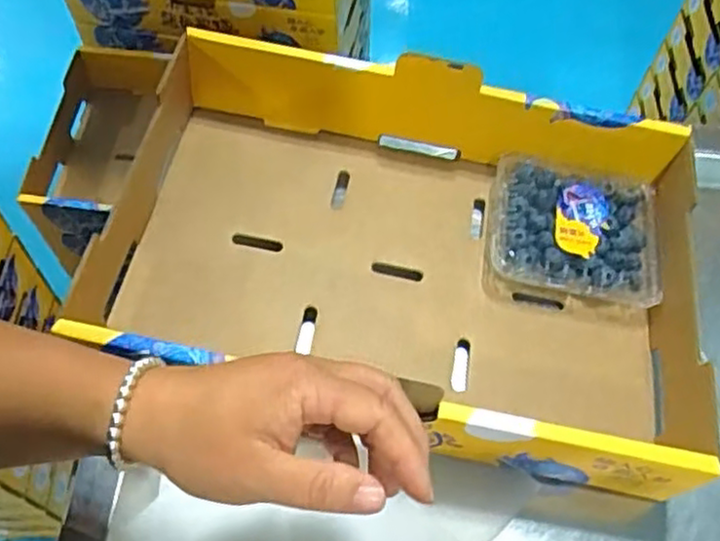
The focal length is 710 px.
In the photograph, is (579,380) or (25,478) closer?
(579,380)

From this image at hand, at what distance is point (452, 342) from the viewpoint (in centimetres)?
51.2

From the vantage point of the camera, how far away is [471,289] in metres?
0.533

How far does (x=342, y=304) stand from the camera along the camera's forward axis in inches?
20.36

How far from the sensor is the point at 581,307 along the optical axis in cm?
53.6

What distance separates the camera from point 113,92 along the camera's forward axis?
3.514ft

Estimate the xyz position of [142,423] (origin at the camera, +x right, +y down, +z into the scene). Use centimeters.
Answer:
(-9.1, 6.4, 29.4)

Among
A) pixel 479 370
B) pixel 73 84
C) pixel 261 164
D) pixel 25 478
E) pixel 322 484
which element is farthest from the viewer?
pixel 73 84

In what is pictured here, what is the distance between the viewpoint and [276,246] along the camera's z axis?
537 millimetres

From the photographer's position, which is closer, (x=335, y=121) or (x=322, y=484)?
(x=322, y=484)

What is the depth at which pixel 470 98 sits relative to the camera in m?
0.538

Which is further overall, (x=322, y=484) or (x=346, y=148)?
(x=346, y=148)

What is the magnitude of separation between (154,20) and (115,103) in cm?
14.3

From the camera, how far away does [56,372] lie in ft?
0.993

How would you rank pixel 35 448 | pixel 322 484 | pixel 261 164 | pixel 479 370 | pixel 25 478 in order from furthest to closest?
pixel 25 478 > pixel 261 164 > pixel 479 370 > pixel 35 448 > pixel 322 484

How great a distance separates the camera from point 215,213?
0.547 metres

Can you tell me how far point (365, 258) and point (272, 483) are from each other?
0.275 m

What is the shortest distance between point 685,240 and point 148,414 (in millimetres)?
407

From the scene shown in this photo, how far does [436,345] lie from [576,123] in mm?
202

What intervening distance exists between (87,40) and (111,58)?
0.086 meters

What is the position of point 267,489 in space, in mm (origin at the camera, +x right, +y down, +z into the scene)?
(-37, 88, 285)

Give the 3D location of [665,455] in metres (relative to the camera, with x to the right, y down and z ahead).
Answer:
(0.173, 0.105, 0.405)
